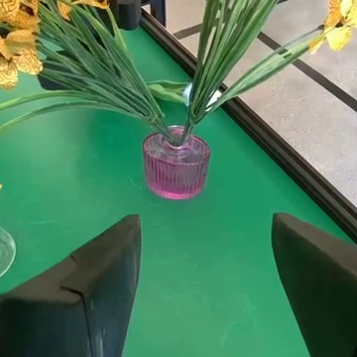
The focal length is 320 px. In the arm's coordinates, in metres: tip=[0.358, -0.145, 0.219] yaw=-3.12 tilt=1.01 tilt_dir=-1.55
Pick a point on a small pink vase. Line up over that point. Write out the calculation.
Small pink vase: at (176, 163)
Going straight down, the gripper lands at: (181, 346)
Error right in the picture ~ -0.006 m
Error up in the picture ~ 0.153 m
Picture right, in the arm's axes = (cos(yaw), sin(yaw)) = (cos(-3.12), sin(-3.12)) = (-1.000, -0.022)
Picture up, in the arm's axes = (-sin(yaw), cos(yaw)) = (0.022, -1.000)
Move = error right * picture right + error up * picture up = -0.006 * (-1.000, -0.022) + 0.153 * (0.022, -1.000) = (0.009, -0.153) m
Target = tip + move = (0.358, -0.145) + (0.009, -0.153) = (0.367, -0.298) m
Length of the move = sqrt(0.009**2 + (-0.153)**2) = 0.153 m
Already lined up (within 0.02 m)? 0.153 >= 0.02, so no
